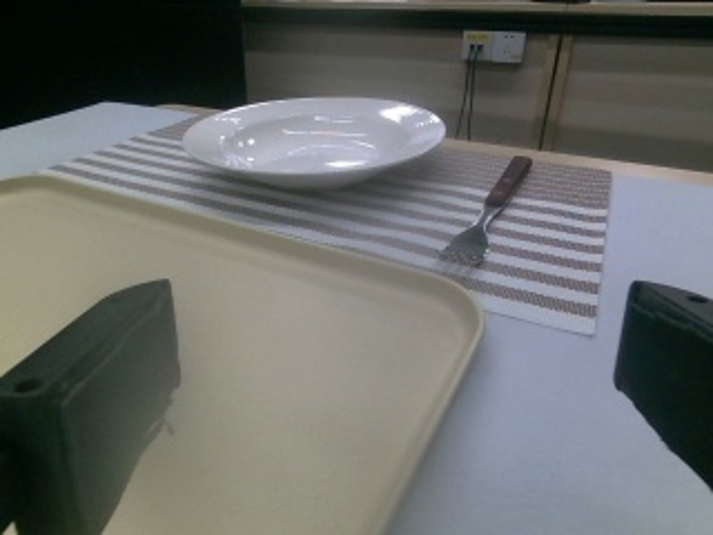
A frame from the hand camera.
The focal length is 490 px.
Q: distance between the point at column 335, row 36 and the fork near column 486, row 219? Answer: 142.3 centimetres
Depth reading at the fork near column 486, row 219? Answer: 32.0 centimetres
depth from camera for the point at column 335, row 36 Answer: 154.5 centimetres
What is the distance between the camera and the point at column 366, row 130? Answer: 44.4 centimetres
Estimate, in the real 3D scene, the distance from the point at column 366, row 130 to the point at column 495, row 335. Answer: 27.6 centimetres
